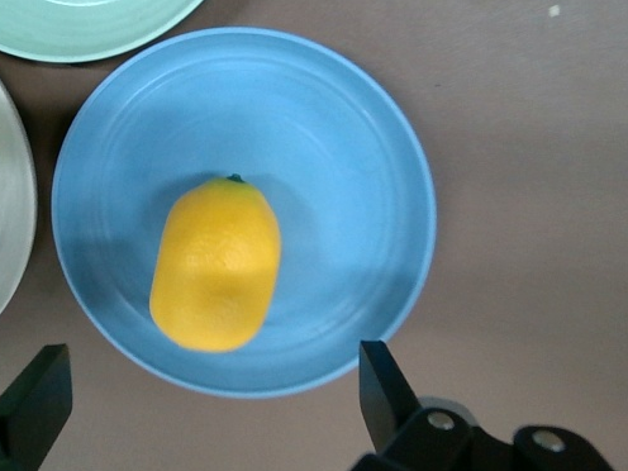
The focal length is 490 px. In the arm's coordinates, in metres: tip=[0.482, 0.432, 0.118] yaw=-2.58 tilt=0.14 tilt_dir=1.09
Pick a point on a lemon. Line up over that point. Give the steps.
Lemon: at (220, 243)
Where the gripper would land: (236, 284)
Offset right in the image ≈ -0.008 m
Offset up in the image ≈ 0.018 m
Image right, in the arm's axes = (cos(yaw), sin(yaw)) = (cos(-2.58), sin(-2.58)) = (-0.846, -0.533)
Image up, in the arm's axes = (-sin(yaw), cos(yaw)) = (0.533, -0.846)
Move = offset right × image right + offset up × image up = -0.008 × (-0.846, -0.533) + 0.018 × (0.533, -0.846) = (0.016, -0.011) m
New position = tip + move = (0.482, 0.432) + (0.016, -0.011) = (0.498, 0.421) m
Length of the move = √(0.016² + (-0.011)²) = 0.019 m
Lined up to begin with (within 0.02 m)? 0.019 < 0.02, so yes
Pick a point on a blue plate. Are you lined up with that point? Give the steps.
Blue plate: at (265, 106)
Where the gripper would land: (236, 284)
Offset right in the image ≈ 0.010 m
Offset up in the image ≈ 0.075 m
Image right, in the arm's axes = (cos(yaw), sin(yaw)) = (cos(-2.58), sin(-2.58)) = (-0.846, -0.533)
Image up, in the arm's axes = (-sin(yaw), cos(yaw)) = (0.533, -0.846)
Move = offset right × image right + offset up × image up = 0.010 × (-0.846, -0.533) + 0.075 × (0.533, -0.846) = (0.032, -0.069) m
New position = tip + move = (0.482, 0.432) + (0.032, -0.069) = (0.514, 0.363) m
Length of the move = √(0.032² + (-0.069)²) = 0.076 m
Lined up (within 0.02 m)? 0.076 ≥ 0.02, so no
